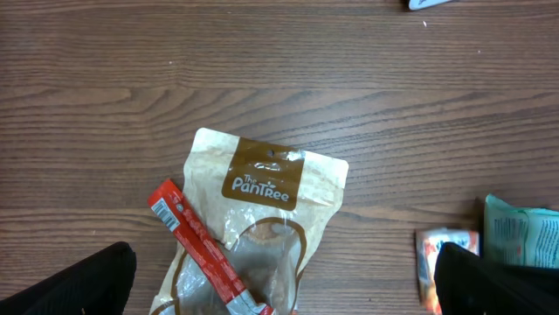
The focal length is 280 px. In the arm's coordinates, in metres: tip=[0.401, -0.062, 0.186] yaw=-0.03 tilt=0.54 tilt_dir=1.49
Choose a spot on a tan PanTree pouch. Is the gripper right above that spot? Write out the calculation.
Tan PanTree pouch: pixel (263, 191)
Where the gripper would land: (274, 211)
Error right in the picture ≈ -0.011 m
Error up in the picture ≈ 0.018 m
Picture right, in the arm's axes = (cos(yaw), sin(yaw)) = (cos(-0.03), sin(-0.03)) = (1.000, -0.030)
Picture up, in the arm's axes = (-sin(yaw), cos(yaw)) = (0.030, 1.000)
Move = error right × picture right + error up × picture up = -0.011 × (1.000, -0.030) + 0.018 × (0.030, 1.000) = (-0.010, 0.018) m
New position = tip + move = (0.401, -0.062) + (-0.010, 0.018) = (0.391, -0.044) m
Distance to move = √((-0.010)² + 0.018²) = 0.021 m
Lined up (within 0.02 m)? 0.021 ≥ 0.02, so no
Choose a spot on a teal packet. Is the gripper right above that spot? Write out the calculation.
Teal packet: pixel (521, 230)
Where the gripper would land: (274, 211)
Error right in the picture ≈ 0.229 m
Error up in the picture ≈ -0.017 m
Picture right, in the arm's axes = (cos(yaw), sin(yaw)) = (cos(-0.03), sin(-0.03)) = (1.000, -0.030)
Picture up, in the arm's axes = (-sin(yaw), cos(yaw)) = (0.030, 1.000)
Move = error right × picture right + error up × picture up = 0.229 × (1.000, -0.030) + (-0.017) × (0.030, 1.000) = (0.228, -0.024) m
New position = tip + move = (0.401, -0.062) + (0.228, -0.024) = (0.629, -0.086) m
Distance to move = √(0.228² + (-0.024)²) = 0.229 m
Lined up (within 0.02 m)? 0.229 ≥ 0.02, so no
